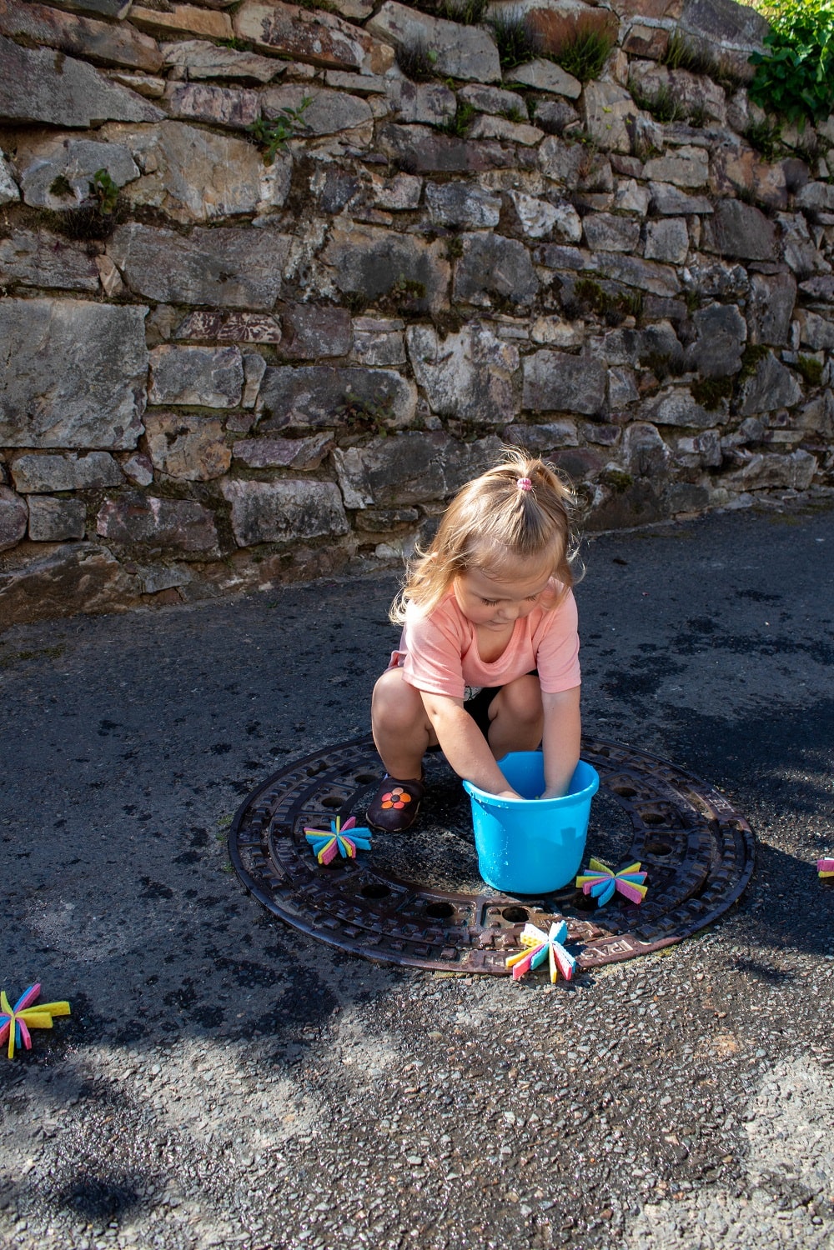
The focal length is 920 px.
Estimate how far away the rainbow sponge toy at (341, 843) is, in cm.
223.0
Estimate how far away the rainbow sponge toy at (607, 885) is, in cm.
206.6
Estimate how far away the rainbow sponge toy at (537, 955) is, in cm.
186.8
